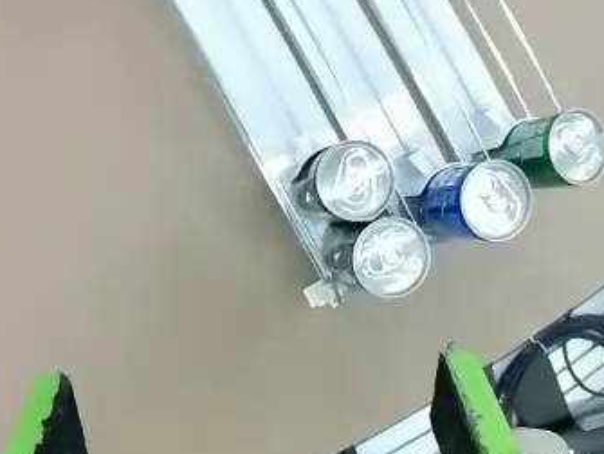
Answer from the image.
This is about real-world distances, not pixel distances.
**Question:** Give an estimate of the distance between the spot at pixel (327, 220) and the spot at pixel (316, 256).
**Answer:** Around 3 cm.

**Question:** Give an estimate of the distance between the spot at pixel (352, 308) and the spot at pixel (476, 433).
**Answer:** Around 43 cm.

**Question:** Give an estimate of the distance between the spot at pixel (329, 278) and the spot at pixel (249, 402).
**Answer:** Around 12 cm.

**Question:** is the spot at pixel (316, 256) more distant from the lens than the spot at pixel (413, 249)
True or false?
**Answer:** True.

**Question:** Can you tell me whether the spot at pixel (476, 433) or the spot at pixel (329, 278) is closer to the camera?
**Answer:** The spot at pixel (476, 433).

**Question:** How far off is the spot at pixel (249, 402) from whoever took this picture?
**Answer:** Around 53 cm.

**Question:** what depth is the spot at pixel (327, 220) at
**Answer:** Around 53 cm.

